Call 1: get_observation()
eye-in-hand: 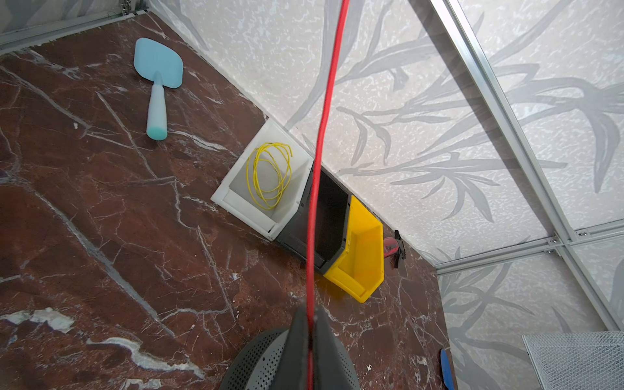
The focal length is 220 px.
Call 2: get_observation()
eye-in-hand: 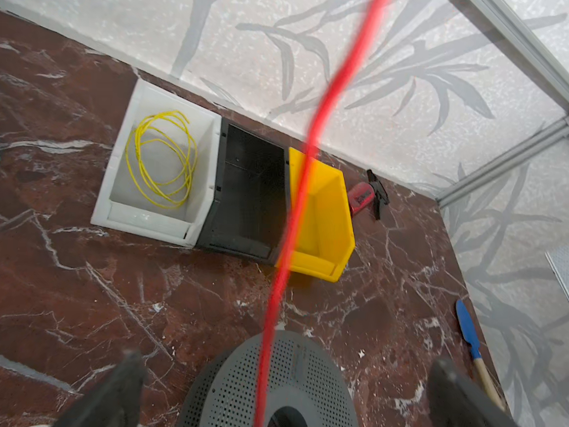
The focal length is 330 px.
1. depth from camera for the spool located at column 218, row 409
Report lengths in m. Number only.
0.332
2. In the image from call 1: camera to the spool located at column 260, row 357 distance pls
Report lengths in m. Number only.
0.256
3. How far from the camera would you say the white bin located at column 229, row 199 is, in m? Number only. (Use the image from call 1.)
0.343
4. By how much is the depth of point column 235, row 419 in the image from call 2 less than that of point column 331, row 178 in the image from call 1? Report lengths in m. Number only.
0.146
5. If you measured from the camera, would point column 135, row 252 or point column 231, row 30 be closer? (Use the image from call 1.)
point column 135, row 252
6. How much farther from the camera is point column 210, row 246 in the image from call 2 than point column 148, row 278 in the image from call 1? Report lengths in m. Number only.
0.169
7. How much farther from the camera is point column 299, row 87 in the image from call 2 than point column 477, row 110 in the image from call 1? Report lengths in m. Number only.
0.157
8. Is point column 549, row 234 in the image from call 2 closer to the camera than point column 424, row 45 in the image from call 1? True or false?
False.
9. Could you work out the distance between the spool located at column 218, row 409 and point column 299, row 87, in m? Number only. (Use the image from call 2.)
0.529
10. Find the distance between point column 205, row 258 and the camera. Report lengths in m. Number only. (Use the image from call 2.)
0.467
